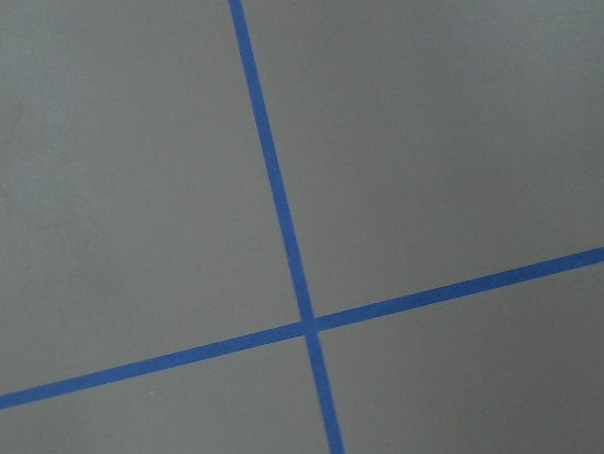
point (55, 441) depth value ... 14.5 inches
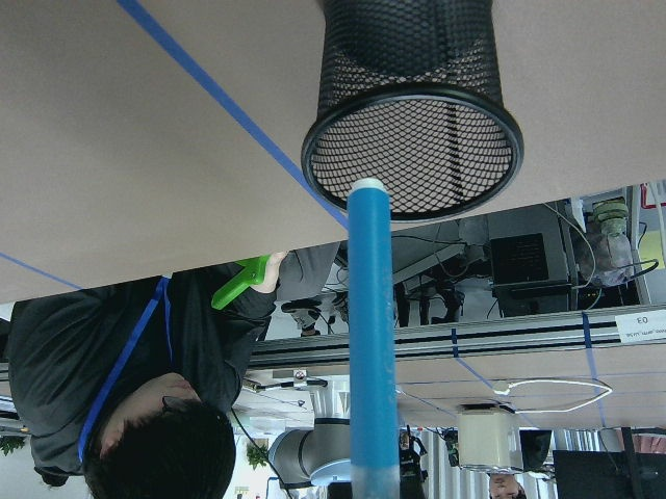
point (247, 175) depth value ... 15.1 inches
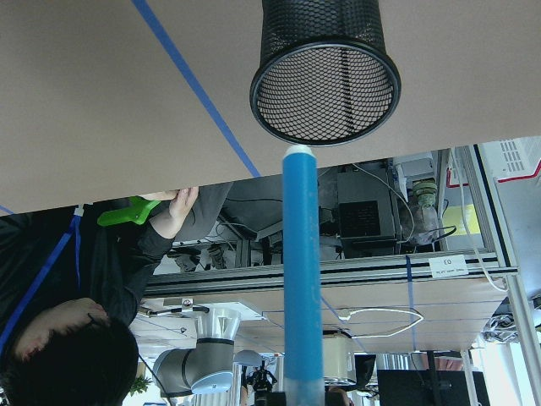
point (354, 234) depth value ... 59.0 inches
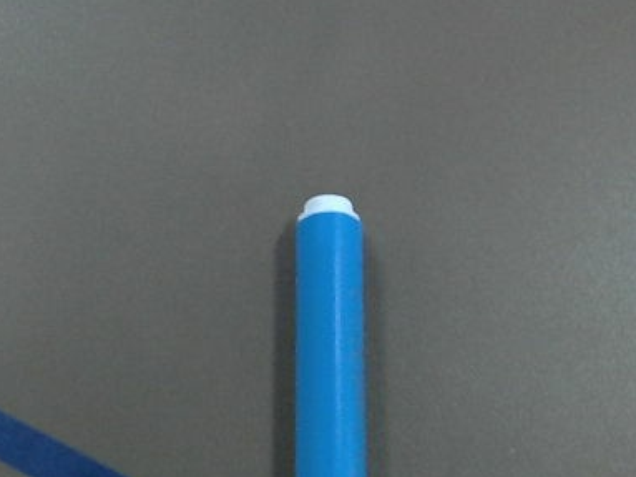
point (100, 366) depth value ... 7.2 inches
